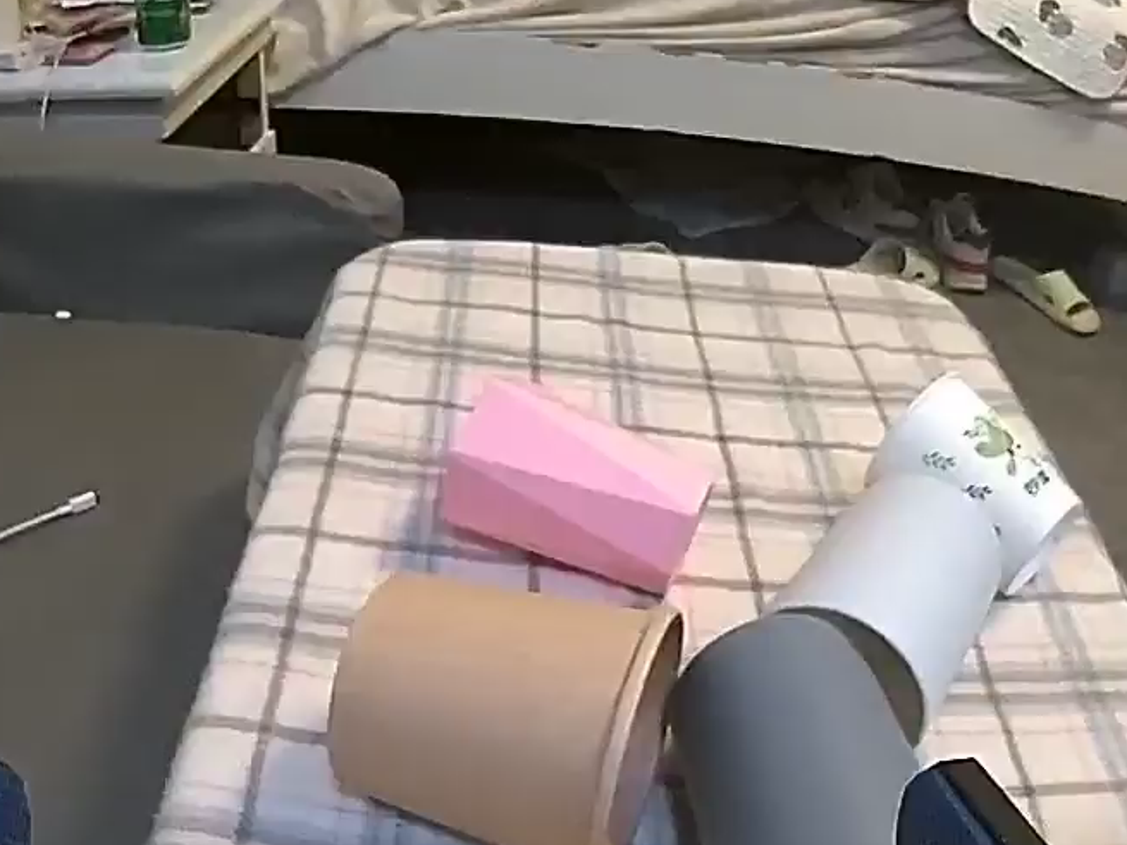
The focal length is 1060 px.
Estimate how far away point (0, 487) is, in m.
0.772
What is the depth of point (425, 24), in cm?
153.0
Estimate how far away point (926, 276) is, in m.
1.720
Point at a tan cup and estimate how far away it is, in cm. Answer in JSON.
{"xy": [484, 709], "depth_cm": 28.5}
